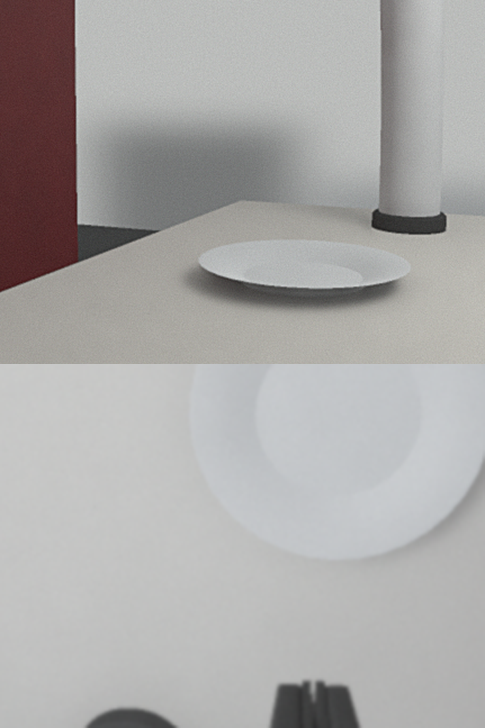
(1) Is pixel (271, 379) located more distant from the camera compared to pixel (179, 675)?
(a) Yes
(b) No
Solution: b
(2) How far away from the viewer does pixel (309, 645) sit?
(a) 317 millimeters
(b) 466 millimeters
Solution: b
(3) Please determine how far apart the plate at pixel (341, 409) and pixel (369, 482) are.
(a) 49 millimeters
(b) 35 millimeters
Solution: a
